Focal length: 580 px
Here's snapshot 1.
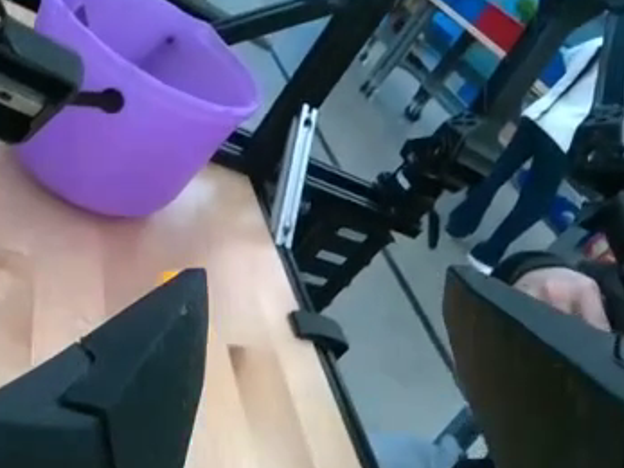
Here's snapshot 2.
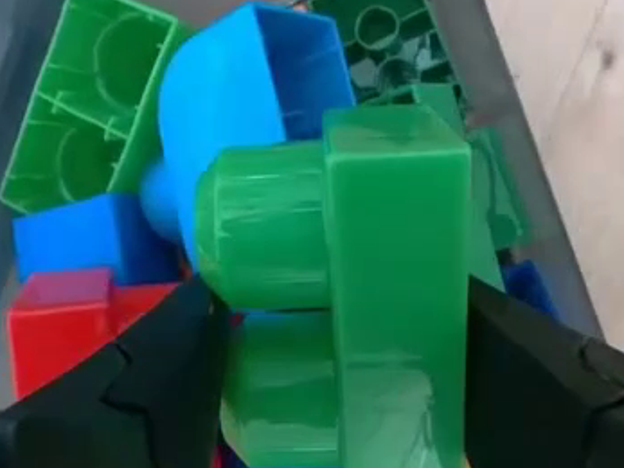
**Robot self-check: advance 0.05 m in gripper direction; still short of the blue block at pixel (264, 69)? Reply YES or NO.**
NO

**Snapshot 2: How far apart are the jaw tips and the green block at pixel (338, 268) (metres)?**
roughly 0.031 m

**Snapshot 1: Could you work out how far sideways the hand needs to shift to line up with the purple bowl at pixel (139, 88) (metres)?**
0.093 m left

